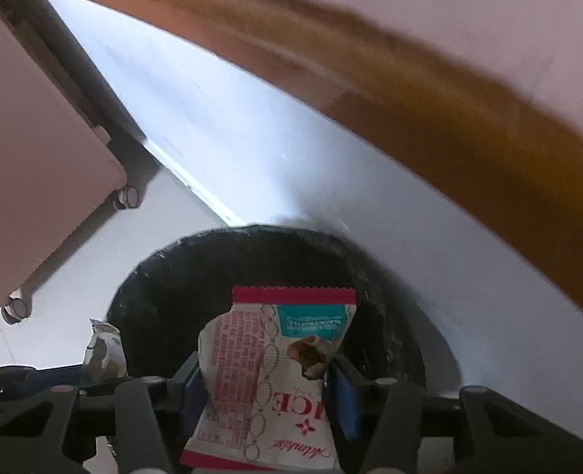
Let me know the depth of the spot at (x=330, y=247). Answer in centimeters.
35.9 centimeters.

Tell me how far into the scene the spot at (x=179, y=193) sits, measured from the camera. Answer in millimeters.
927 millimeters.

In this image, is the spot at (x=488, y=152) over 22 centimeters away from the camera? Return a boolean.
False

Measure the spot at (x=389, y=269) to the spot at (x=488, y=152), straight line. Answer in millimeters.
252 millimeters.

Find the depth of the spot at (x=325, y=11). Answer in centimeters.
10.6 centimeters.

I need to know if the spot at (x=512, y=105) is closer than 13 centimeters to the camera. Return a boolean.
True

